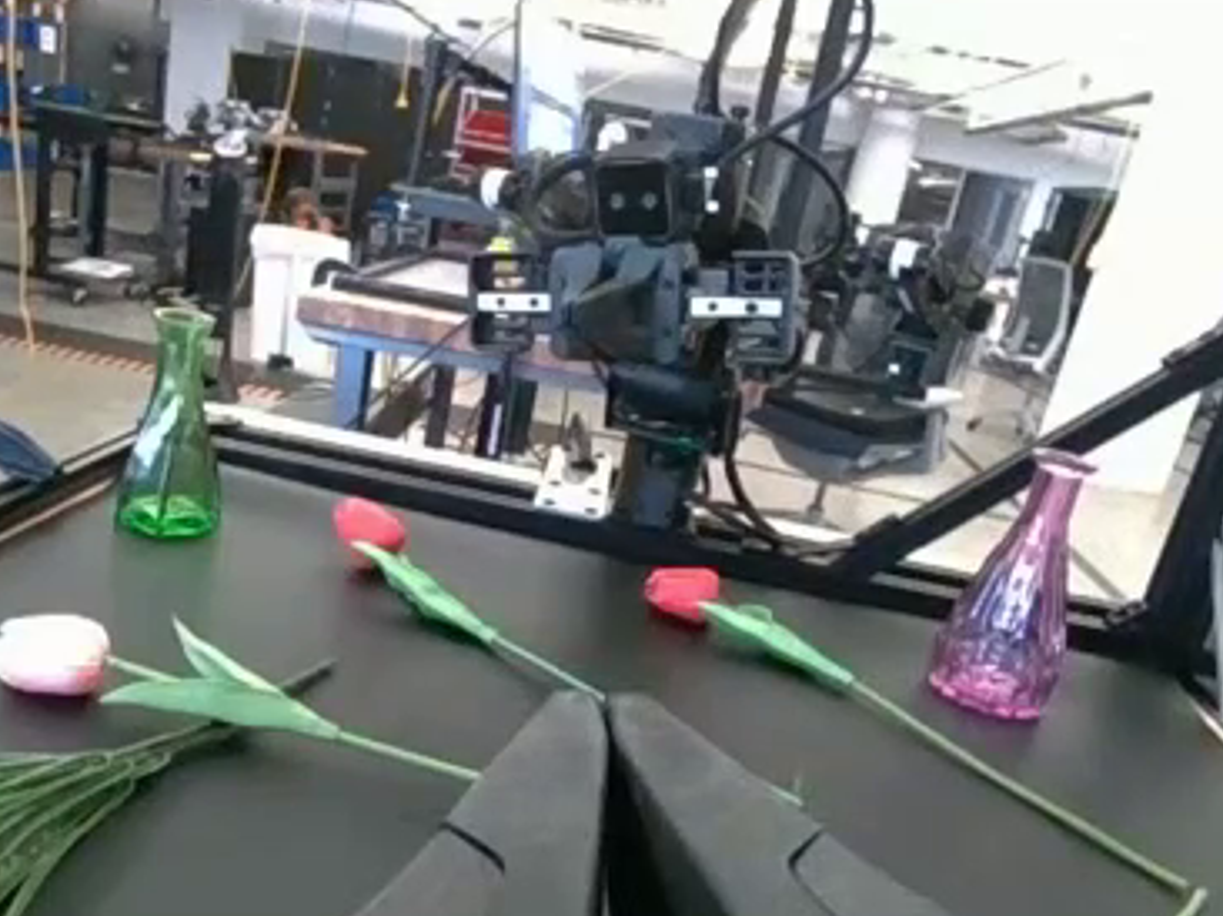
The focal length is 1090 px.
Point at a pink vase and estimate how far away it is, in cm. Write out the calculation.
Position in the image: (1007, 633)
Opposite edges: (984, 713), (1048, 454)
Apparent span = sqrt((1048 - 984)^2 + (713 - 454)^2) = 267 px
Actual span ≈ 15.0 cm
Distance = focal length * actual span / apparent span = 1090 * 15.0 / 267 = 61.2 cm
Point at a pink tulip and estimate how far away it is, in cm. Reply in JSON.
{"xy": [48, 653], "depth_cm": 44.4}
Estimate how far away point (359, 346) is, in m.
1.80
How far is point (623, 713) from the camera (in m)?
0.10
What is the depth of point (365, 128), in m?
4.44
